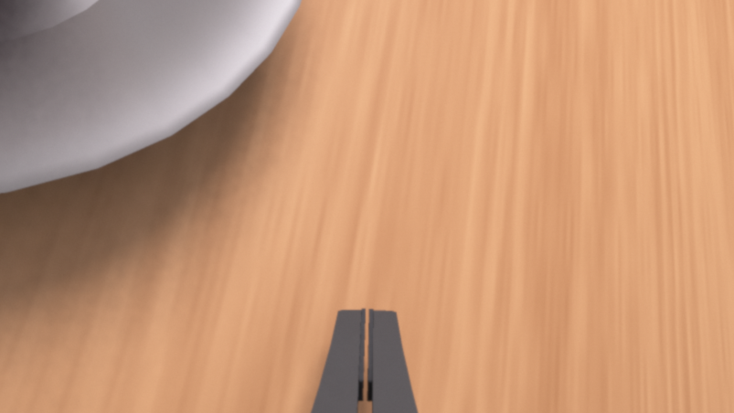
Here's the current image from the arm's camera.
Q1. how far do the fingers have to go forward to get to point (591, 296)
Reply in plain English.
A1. 3.4 cm or so.

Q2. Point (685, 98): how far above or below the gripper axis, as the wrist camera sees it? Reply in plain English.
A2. About 2.7 cm up.

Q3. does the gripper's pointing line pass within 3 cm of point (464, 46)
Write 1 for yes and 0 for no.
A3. 0

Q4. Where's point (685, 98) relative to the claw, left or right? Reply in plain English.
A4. It's right for point (685, 98).

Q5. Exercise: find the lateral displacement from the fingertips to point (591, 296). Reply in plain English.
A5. Estimate: 6.0 cm to the right.

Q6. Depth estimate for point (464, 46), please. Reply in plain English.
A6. Point (464, 46) sits about 18.5 cm away.

